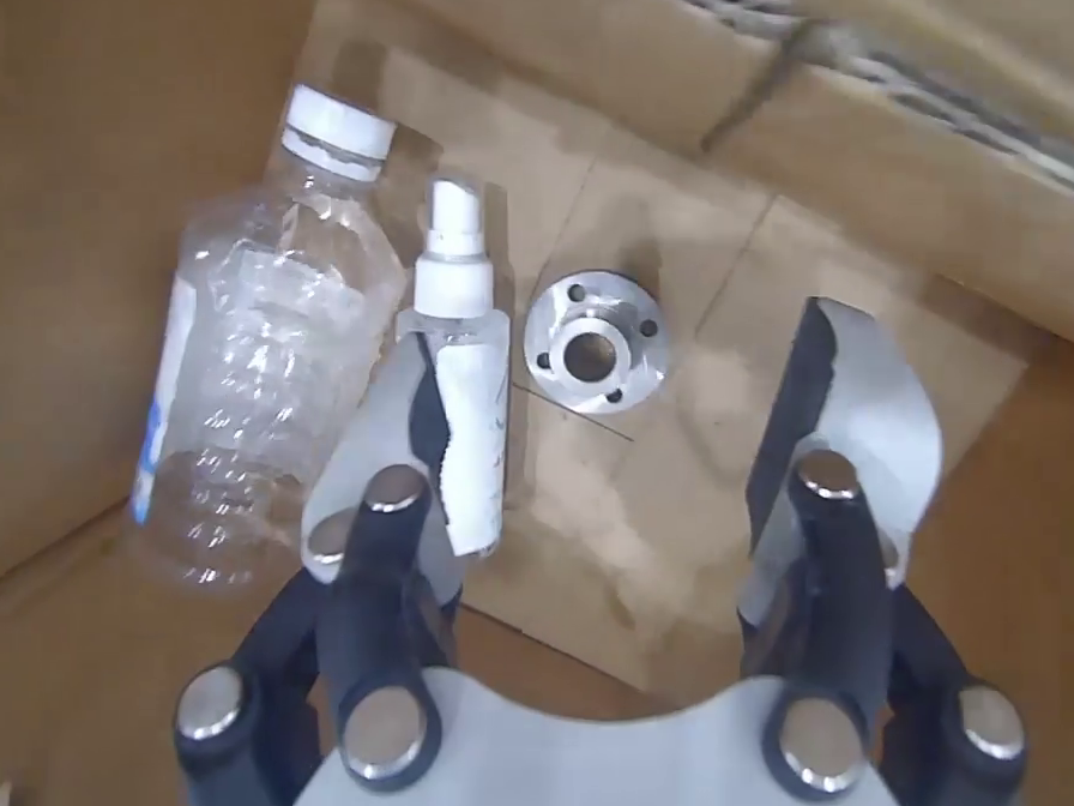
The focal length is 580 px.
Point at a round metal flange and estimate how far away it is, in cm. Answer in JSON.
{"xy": [597, 340], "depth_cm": 21.3}
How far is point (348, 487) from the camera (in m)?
0.094
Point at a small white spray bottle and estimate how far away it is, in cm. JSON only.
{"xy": [464, 331], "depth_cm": 19.4}
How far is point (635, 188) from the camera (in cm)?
20.2
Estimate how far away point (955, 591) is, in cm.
18.9
